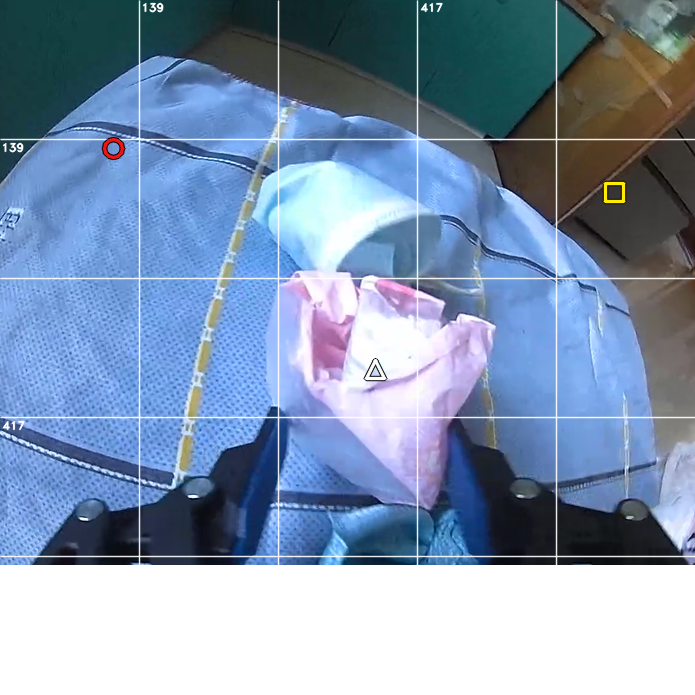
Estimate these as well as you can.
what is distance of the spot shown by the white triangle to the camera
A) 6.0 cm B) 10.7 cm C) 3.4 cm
B)
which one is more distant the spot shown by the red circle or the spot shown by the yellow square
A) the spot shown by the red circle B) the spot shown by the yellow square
B)
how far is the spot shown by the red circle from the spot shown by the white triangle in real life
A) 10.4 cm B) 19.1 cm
B)
